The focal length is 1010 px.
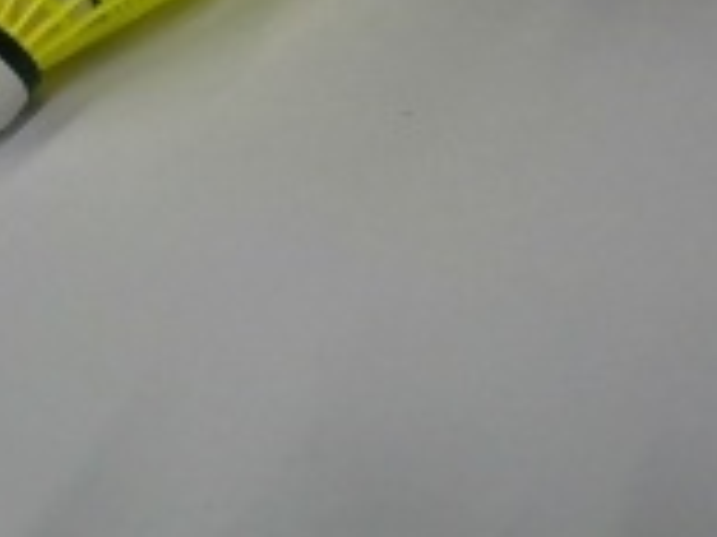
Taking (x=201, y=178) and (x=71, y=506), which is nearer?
(x=71, y=506)

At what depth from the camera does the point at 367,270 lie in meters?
0.191

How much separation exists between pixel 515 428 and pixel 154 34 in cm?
15.7

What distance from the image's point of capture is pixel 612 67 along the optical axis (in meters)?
0.224

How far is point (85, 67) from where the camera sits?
0.854 feet

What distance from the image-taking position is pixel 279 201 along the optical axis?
8.26 inches

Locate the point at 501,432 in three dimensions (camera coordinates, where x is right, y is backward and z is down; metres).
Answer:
(0.022, -0.160, 0.026)

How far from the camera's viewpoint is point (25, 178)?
23.0cm

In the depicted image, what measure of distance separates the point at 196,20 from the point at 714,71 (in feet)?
0.419

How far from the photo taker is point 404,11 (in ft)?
0.832

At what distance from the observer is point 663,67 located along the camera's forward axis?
0.222m

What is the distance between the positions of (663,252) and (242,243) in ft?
0.259

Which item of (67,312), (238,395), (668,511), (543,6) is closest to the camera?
(668,511)

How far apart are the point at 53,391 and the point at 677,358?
10.9cm

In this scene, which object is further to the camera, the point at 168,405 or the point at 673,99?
the point at 673,99

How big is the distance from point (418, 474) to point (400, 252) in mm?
51

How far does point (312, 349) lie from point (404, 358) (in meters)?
0.017

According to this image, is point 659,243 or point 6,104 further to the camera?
point 6,104

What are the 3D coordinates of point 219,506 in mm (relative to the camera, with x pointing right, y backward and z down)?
(-22, -157, 38)

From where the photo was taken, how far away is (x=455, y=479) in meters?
0.155

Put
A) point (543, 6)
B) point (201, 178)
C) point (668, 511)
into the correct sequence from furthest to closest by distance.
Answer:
1. point (543, 6)
2. point (201, 178)
3. point (668, 511)

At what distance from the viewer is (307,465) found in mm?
161

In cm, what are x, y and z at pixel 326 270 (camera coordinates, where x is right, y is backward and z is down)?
(-0.7, -19.3, 0.1)
